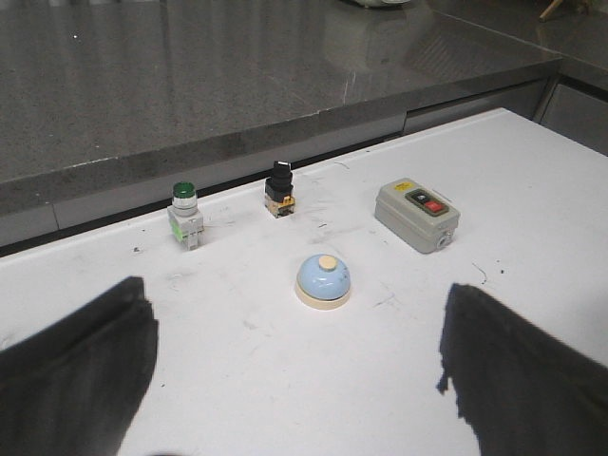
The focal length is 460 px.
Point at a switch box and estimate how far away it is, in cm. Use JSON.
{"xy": [410, 211], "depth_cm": 58.6}
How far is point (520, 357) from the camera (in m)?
0.081
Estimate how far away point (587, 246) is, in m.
0.641
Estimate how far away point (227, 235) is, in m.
0.589
